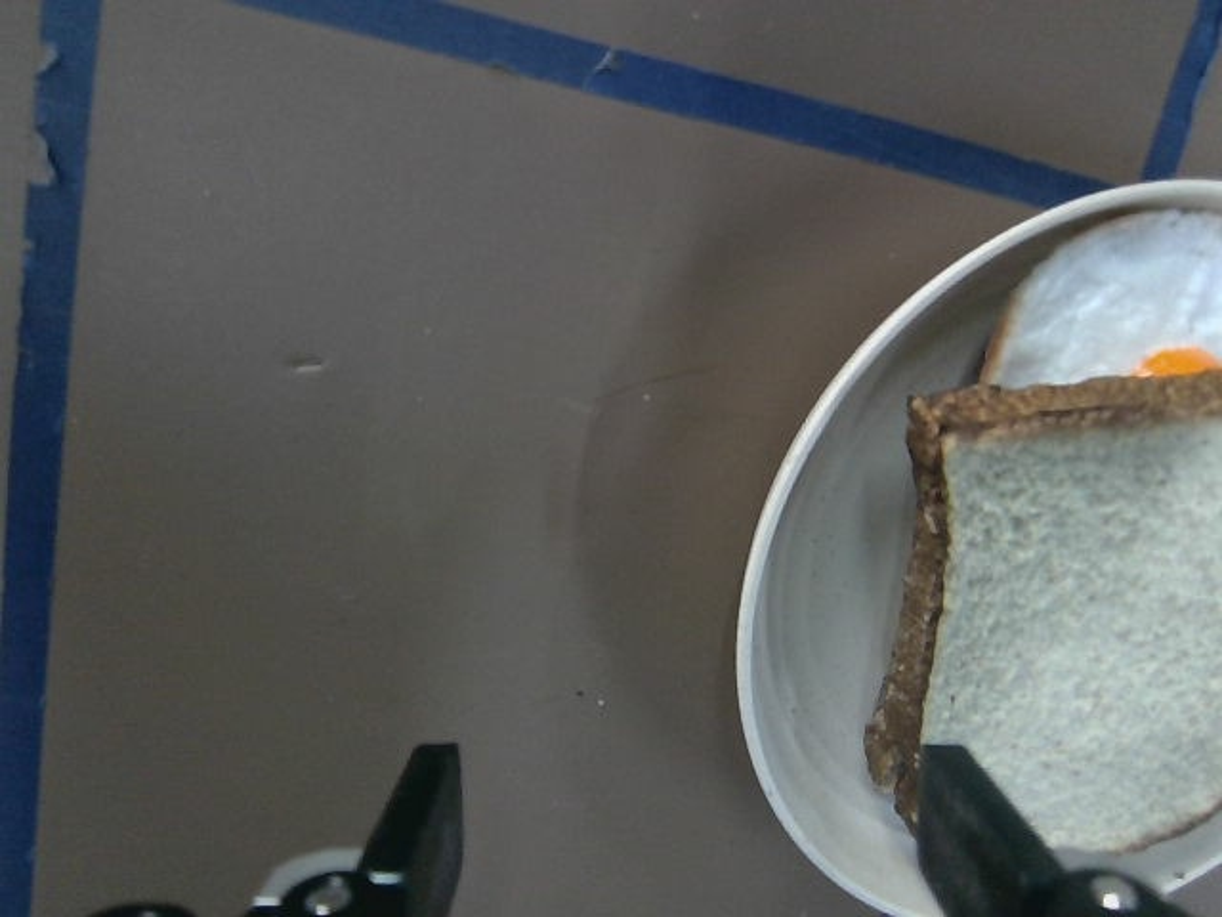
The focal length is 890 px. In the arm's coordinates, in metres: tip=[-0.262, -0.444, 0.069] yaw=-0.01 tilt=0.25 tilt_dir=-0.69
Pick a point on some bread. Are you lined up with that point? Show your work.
Bread: pixel (1058, 650)
Going straight down, the gripper lands at: (617, 626)
Offset right in the image ≈ 0.095 m
Offset up in the image ≈ 0.001 m
Image right, in the arm's axes = (cos(yaw), sin(yaw)) = (cos(-0.01), sin(-0.01)) = (1.000, -0.010)
Image up, in the arm's axes = (-sin(yaw), cos(yaw)) = (0.010, 1.000)
Move = offset right · image right + offset up · image up = 0.095 · (1.000, -0.010) + 0.001 · (0.010, 1.000) = (0.095, 0.000) m
Target = tip + move = (-0.262, -0.444) + (0.095, 0.000) = (-0.167, -0.444) m
Length of the move = √(0.095² + 0.000²) = 0.095 m
Lined up (within 0.02 m)? 0.095 ≥ 0.02, so no
